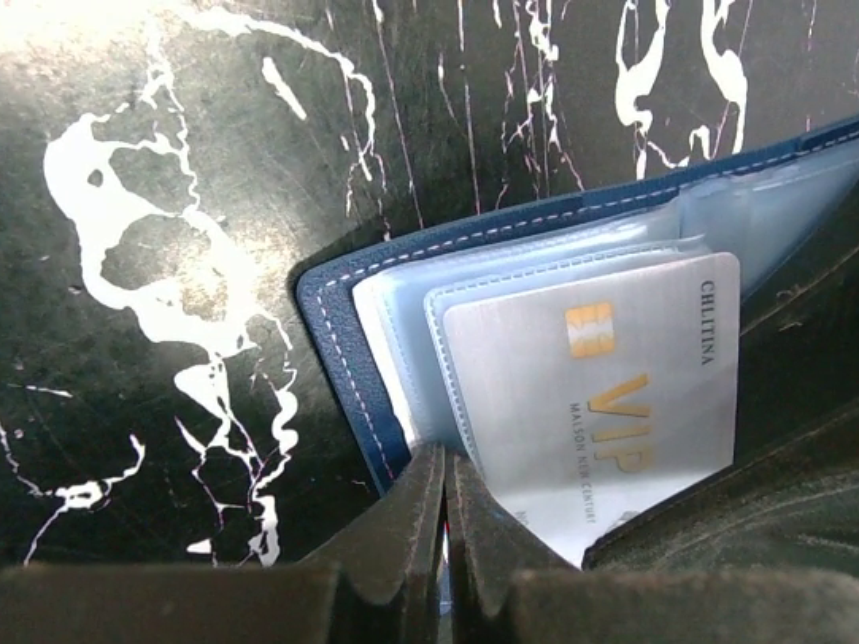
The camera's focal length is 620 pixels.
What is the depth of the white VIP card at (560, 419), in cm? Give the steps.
Real span ~ 5.8 cm
Endpoints: (463, 433), (735, 396)
Span in the image = sqrt((735 - 463)**2 + (433 - 396)**2) = 275 px
Distance from the camera = focal length * real span / span in the image = 620 * 5.8 / 275 = 13.1 cm
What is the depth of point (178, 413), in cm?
11.2
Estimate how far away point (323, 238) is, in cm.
12.0
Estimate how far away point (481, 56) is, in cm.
13.0
